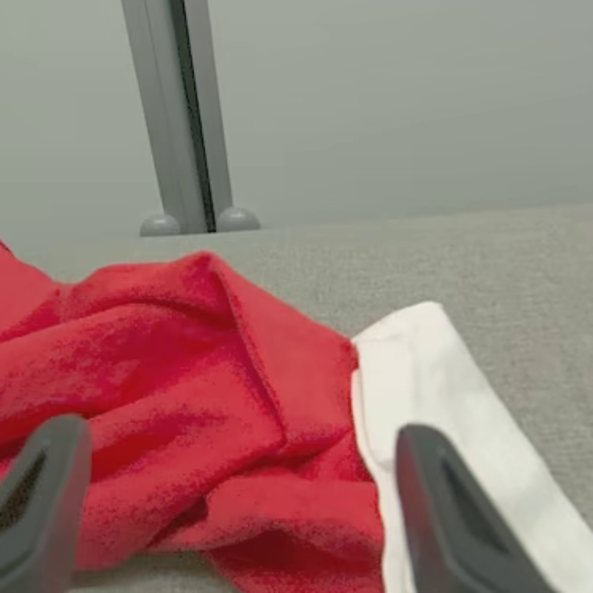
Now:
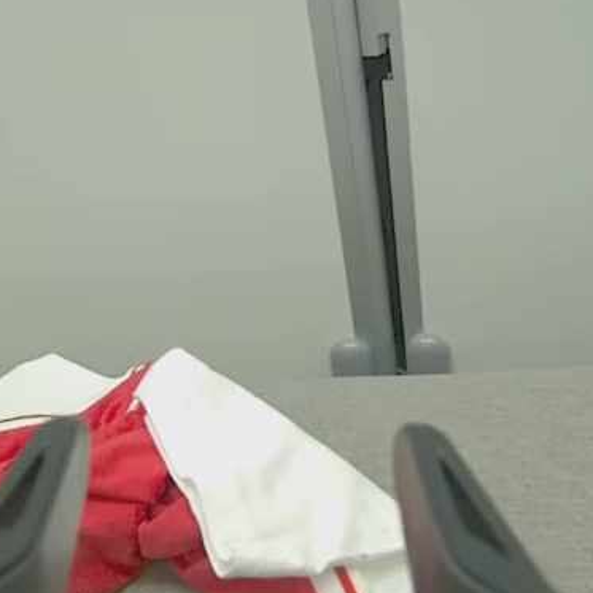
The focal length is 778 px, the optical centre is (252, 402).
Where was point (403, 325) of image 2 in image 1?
[211, 192]
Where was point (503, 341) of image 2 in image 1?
[311, 211]
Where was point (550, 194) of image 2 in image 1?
[351, 55]
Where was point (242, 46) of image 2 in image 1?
out of view
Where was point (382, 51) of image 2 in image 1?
out of view
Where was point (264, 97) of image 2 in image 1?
out of view
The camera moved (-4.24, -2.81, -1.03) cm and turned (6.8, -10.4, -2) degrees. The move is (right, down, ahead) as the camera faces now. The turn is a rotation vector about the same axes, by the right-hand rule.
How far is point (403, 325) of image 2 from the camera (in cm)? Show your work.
In image 1: (211, 192)
Lens distortion: small
Without the rotation = (211, 192) rotated by (-6.8, 10.4, 2) degrees = (358, 289)
Parallax in x = 358 - 403 = -45 px
Pixels from centre = 358 - 252 = 106 px
Depth = (focal length · move right - pixels from centre · move ahead) / parallax = (778 · (-4.24) - 106 · (-1.03)) / (-45) = (-3298.72 - (-109.18)) / (-45) = -3189.54 / (-45) = 70.9 cm
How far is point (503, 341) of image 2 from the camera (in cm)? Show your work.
In image 1: (311, 211)
Lens distortion: small
Without the rotation = (311, 211) rotated by (-6.8, 10.4, 2) degrees = (459, 307)
Parallax in x = 459 - 503 = -44 px
Pixels from centre = 459 - 252 = 207 px
Depth = (focal length · move right - pixels from centre · move ahead) / parallax = (778 · (-4.24) - 207 · (-1.03)) / (-44) = (-3298.72 - (-213.21)) / (-44) = -3085.51 / (-44) = 70.1 cm
